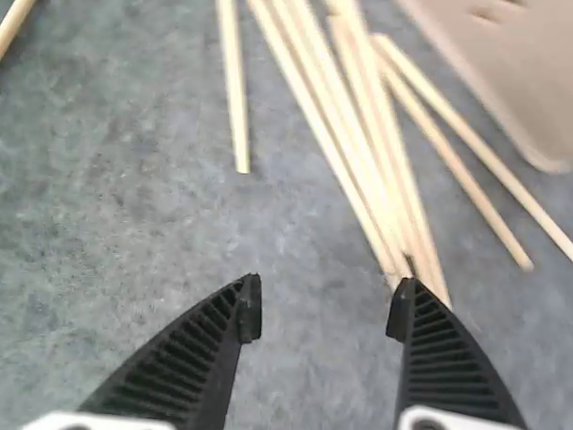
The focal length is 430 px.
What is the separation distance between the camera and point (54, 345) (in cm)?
18.0

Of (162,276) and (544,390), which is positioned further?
(544,390)

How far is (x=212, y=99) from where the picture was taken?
0.184 meters

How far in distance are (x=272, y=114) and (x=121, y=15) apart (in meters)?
0.073

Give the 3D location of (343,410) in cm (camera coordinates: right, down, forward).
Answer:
(2.7, 9.2, 20.0)

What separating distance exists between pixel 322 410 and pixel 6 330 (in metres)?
0.141

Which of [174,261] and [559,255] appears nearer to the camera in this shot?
[174,261]

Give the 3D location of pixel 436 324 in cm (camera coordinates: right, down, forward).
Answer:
(3.7, 2.7, 10.5)

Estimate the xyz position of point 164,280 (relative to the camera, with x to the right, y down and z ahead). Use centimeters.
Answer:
(-5.3, 2.8, 18.5)

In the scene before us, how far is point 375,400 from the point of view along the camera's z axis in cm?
20.2

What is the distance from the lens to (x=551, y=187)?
0.209 metres

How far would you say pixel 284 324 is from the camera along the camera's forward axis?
0.194m

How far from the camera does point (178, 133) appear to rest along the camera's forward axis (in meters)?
0.182

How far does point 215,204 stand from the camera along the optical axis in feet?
0.610

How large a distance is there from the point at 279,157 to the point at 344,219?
0.135 ft

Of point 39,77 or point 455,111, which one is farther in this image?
point 455,111

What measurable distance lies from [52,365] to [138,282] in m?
0.049

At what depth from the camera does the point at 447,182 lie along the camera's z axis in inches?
7.91

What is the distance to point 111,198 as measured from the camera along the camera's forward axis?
18.0 cm

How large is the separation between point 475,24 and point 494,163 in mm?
64
